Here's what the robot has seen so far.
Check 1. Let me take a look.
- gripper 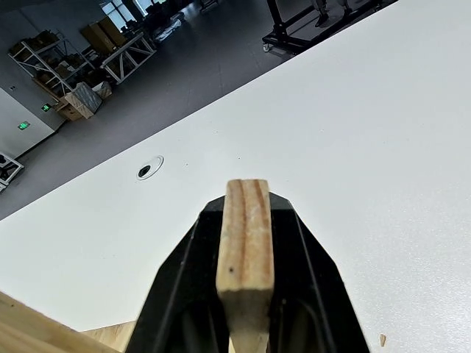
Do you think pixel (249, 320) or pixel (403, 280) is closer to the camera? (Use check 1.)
Pixel (249, 320).

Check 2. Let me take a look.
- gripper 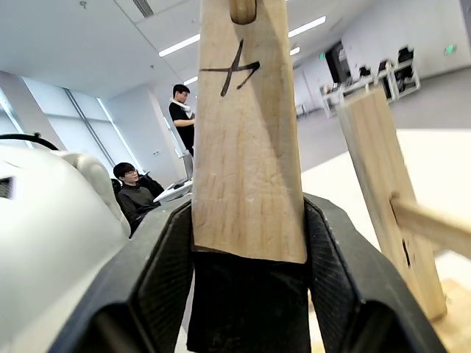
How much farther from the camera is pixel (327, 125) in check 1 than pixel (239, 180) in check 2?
0.159 m.

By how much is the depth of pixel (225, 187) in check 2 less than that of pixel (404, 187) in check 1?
0.089 m.

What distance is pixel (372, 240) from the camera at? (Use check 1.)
0.161 m.

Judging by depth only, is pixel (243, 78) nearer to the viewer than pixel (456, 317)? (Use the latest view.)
Yes.

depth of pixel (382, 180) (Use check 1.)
0.181 m.

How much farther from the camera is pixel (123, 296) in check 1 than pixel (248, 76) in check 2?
0.136 m.

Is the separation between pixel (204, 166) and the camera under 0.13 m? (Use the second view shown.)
Yes.

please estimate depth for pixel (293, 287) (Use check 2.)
0.077 m.

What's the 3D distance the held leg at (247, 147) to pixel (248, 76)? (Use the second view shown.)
0.029 m.

